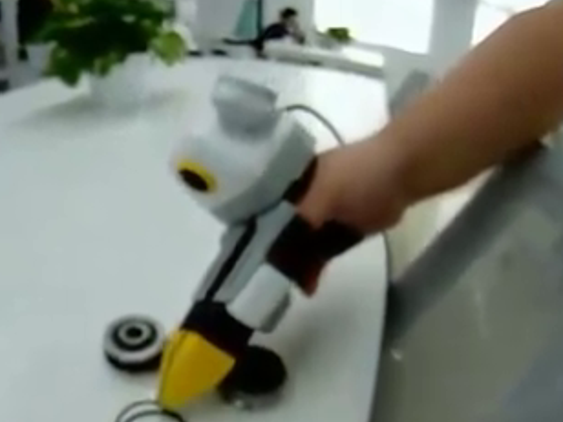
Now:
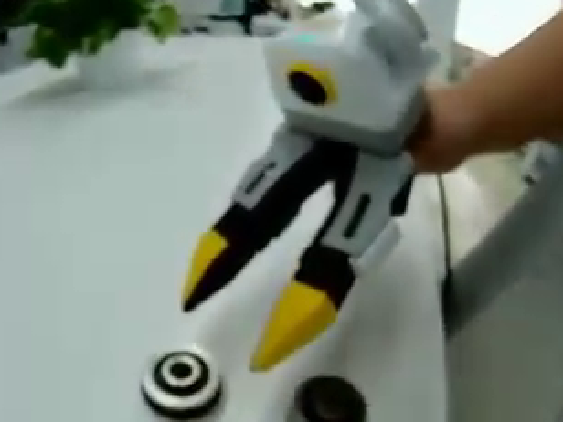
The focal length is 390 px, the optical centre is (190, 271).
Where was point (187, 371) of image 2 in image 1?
[139, 333]
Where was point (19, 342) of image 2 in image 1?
[13, 311]
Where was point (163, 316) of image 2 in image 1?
[132, 297]
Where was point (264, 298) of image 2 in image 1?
hidden
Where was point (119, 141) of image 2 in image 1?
[119, 156]
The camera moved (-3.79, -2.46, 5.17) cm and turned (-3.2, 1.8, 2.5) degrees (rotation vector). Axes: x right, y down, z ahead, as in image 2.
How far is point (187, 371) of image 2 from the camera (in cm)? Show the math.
In image 1: (139, 333)
Lens distortion: small
Without the rotation = (139, 333) rotated by (3.2, -1.8, -2.5) degrees = (129, 313)
Parallax in x = 129 − 187 = -58 px
Pixels from centre = 129 − 190 = -61 px
Depth = (focal length × move right − pixels from centre × move ahead) / parallax = (390 × (-3.79) − (-61) × 5.17) / (-58) = (-1478.1 − (-315.37)) / (-58) = -1162.73 / (-58) = 20.0 cm
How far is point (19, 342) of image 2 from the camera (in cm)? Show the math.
In image 1: (13, 311)
Lens distortion: too large to triangulate
Depth by eye ≈ 23.9 cm
